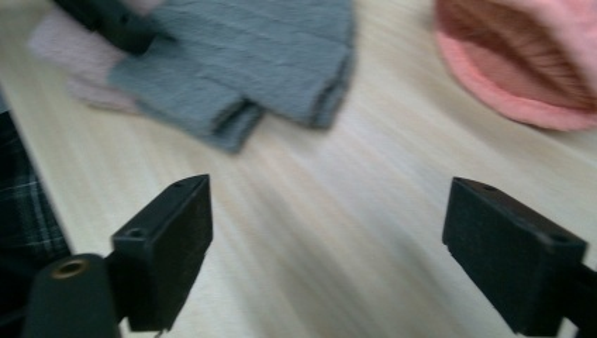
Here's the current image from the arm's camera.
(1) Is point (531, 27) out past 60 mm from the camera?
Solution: Yes
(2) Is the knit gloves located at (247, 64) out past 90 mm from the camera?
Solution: Yes
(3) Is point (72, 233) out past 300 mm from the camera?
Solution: No
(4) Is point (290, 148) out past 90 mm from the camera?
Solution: Yes
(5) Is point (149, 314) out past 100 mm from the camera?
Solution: No
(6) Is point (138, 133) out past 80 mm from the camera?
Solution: Yes
